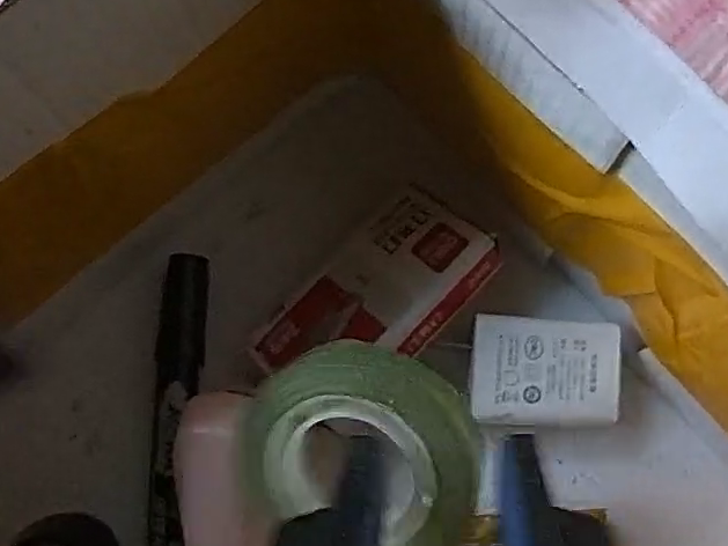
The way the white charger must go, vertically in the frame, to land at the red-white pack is up.
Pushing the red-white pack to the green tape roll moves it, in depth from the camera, closer
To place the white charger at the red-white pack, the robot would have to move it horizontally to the left in the image.
